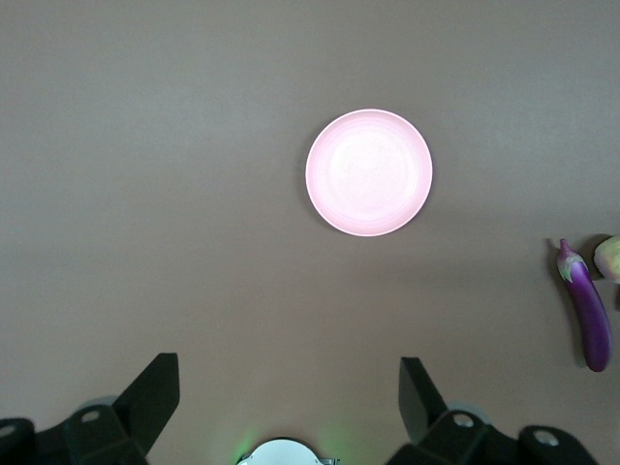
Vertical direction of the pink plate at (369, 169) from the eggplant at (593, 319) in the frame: up
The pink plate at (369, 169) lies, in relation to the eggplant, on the left side of it in the image.
